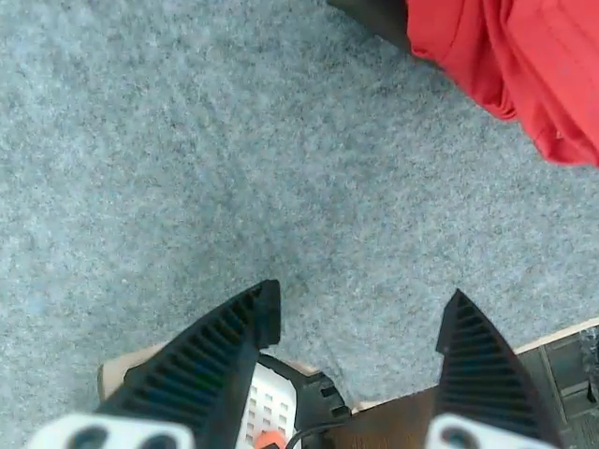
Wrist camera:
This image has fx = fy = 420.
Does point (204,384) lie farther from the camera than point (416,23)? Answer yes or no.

No

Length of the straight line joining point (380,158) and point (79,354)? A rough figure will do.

208 mm

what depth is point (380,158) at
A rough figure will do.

215 mm

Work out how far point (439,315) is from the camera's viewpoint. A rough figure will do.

245 mm

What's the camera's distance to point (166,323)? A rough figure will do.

242 mm

